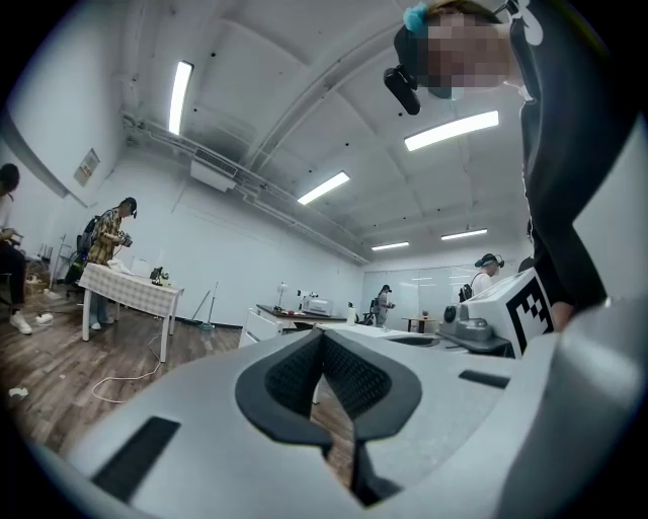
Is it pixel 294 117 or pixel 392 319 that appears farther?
pixel 392 319

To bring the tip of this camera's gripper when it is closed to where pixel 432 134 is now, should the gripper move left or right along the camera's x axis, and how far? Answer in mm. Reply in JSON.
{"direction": "right", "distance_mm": 1318}

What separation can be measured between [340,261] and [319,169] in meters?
3.450

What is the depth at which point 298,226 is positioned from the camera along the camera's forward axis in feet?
13.457

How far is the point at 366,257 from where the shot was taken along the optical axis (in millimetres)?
6414

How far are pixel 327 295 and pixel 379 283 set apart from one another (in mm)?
2175

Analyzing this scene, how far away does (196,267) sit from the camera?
8.656ft

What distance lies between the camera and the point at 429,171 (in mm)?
2704

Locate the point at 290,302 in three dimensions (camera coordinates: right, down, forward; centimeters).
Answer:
(-84.1, 129.8, 405.5)

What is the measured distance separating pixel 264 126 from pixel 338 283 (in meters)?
5.019

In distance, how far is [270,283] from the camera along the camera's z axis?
3757 mm

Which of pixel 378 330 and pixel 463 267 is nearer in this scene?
pixel 378 330

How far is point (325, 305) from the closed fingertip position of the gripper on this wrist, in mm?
2237

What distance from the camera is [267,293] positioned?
3658 millimetres

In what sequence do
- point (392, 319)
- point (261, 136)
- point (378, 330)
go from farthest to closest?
point (392, 319), point (261, 136), point (378, 330)

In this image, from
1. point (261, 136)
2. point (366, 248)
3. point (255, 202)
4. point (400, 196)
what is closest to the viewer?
point (261, 136)

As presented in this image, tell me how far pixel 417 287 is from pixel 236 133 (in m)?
6.427

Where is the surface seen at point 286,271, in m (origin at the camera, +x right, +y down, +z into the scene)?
(-0.948, 0.432, 4.107)

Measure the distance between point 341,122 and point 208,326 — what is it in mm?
4426

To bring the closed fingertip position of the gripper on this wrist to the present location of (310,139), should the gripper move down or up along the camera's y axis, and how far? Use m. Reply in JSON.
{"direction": "up", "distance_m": 2.247}

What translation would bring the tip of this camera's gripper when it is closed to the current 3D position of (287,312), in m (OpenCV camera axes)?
(-0.419, 0.648, 1.671)

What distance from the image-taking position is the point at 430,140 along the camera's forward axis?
1360 mm

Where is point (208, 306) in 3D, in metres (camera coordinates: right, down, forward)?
(-2.350, 1.073, 2.688)

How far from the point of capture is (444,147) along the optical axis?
206.1 cm

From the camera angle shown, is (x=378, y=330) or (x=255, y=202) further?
(x=255, y=202)

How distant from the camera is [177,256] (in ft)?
7.821

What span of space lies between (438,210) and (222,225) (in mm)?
5859
